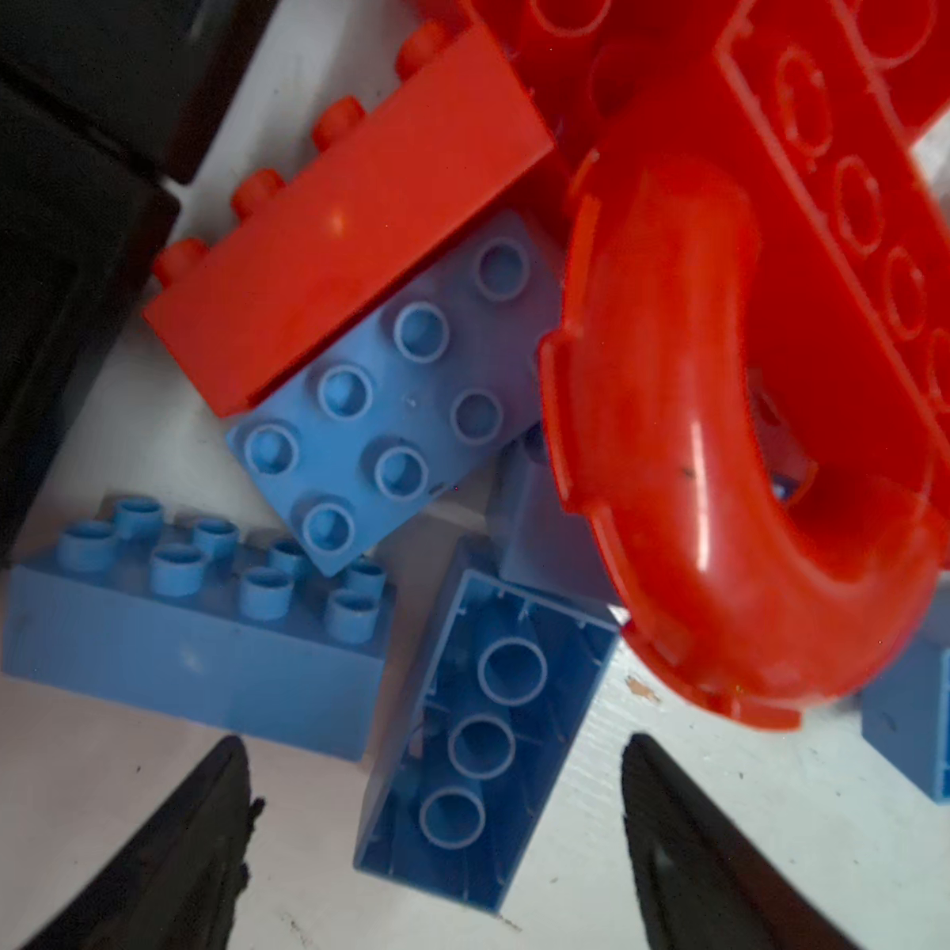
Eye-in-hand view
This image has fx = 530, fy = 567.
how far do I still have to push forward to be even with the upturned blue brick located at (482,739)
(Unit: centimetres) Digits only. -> 1.2
